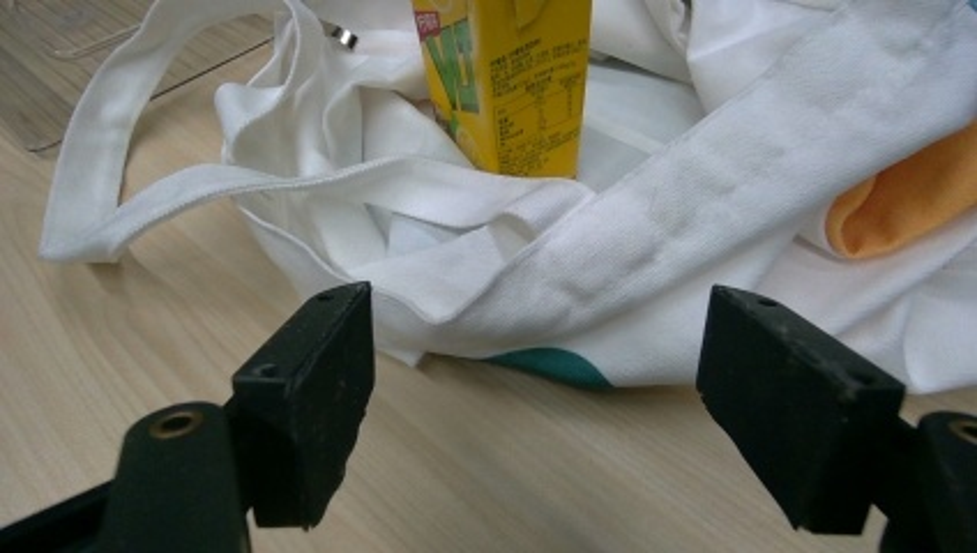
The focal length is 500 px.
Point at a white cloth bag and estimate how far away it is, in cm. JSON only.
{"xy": [547, 275], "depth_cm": 14.9}
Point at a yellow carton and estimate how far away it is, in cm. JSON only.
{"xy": [503, 47], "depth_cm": 15.6}
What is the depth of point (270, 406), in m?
0.07
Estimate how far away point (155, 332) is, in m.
0.19
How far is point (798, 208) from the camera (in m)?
0.15
